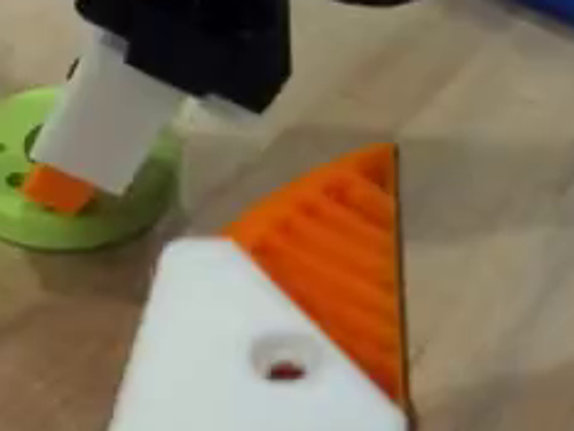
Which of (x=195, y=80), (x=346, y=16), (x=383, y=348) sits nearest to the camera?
(x=383, y=348)

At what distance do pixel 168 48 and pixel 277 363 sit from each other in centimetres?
13.1

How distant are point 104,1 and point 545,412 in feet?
0.730

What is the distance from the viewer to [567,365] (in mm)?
364

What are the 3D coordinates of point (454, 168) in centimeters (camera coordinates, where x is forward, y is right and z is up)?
(44.8, 8.5, 2.4)

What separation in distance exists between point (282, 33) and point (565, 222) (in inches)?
8.45

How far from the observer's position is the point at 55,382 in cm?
33.3

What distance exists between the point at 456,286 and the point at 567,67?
0.713ft

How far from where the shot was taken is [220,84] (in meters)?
0.269

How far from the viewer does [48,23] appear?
1.619 ft

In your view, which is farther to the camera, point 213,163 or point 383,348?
point 213,163

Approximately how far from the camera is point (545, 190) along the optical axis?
0.444 m

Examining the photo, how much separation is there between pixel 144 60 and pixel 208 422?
0.146 meters

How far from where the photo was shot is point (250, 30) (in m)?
0.270

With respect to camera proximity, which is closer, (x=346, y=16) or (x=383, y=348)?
(x=383, y=348)

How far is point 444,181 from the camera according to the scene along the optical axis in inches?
17.37

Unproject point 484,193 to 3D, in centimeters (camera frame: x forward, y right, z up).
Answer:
(43.6, 9.8, 1.1)

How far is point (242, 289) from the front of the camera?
169mm

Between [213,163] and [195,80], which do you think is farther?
[213,163]

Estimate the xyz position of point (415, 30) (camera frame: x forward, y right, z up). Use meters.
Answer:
(0.543, 0.079, 0.114)

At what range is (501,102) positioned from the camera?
497mm

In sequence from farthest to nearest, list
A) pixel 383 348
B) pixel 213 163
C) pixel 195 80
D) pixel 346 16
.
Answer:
pixel 346 16 → pixel 213 163 → pixel 195 80 → pixel 383 348

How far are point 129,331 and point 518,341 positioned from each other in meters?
0.156
